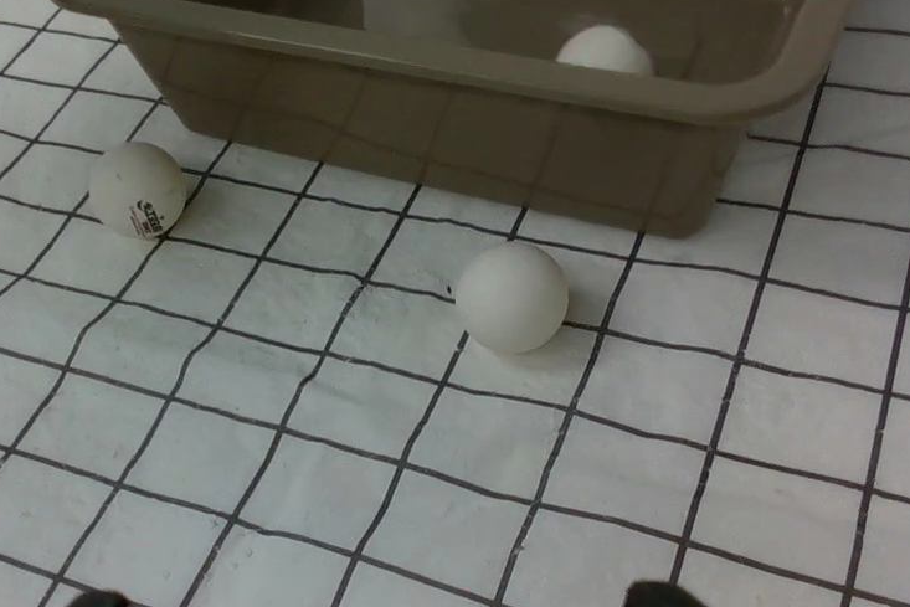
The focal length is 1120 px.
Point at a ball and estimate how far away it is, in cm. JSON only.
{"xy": [513, 292], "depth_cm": 39.1}
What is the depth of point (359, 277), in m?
0.45
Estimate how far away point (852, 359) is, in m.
0.39
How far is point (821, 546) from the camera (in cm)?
34.6
